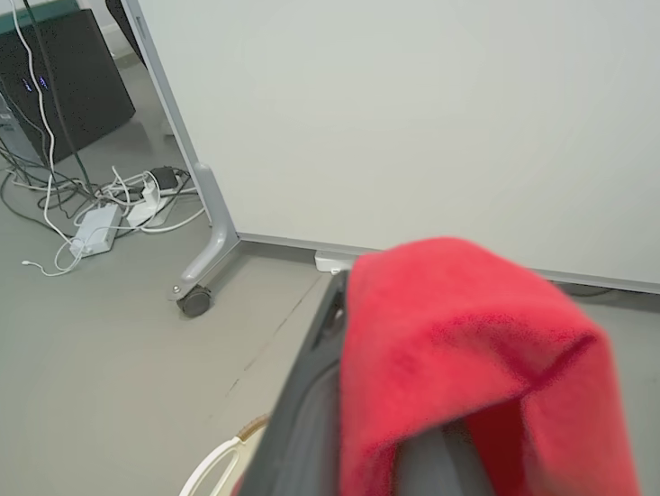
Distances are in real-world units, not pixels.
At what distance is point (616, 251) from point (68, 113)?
6.532 ft

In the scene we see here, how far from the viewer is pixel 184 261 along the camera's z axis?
106.3 centimetres

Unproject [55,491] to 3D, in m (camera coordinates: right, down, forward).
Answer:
(-0.394, 0.350, 0.641)

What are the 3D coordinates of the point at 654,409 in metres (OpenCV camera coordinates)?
(0.442, 0.221, 0.548)

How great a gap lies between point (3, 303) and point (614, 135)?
127.5 cm

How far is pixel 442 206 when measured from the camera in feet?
2.319

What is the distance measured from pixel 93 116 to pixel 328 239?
1.600 meters

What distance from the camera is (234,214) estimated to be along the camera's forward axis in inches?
37.04

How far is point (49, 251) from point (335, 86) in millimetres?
980

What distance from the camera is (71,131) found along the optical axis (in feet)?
6.055

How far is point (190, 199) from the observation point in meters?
1.313

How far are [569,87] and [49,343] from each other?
3.365ft

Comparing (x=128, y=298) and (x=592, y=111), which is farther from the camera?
(x=128, y=298)

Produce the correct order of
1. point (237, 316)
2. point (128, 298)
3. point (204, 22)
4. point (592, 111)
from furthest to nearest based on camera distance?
point (128, 298) → point (237, 316) → point (204, 22) → point (592, 111)

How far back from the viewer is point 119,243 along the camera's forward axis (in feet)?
3.912

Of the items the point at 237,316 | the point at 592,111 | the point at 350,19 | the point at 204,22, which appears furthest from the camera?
the point at 237,316

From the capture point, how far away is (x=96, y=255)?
1.162 metres

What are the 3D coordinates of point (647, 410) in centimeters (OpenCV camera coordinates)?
(43.4, 22.3, 55.1)

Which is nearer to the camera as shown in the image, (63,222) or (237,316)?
(237,316)

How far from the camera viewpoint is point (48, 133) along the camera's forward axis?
1.708m

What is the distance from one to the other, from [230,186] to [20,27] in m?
1.252

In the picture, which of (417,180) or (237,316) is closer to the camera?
(417,180)

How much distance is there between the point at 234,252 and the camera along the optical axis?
1.049 m
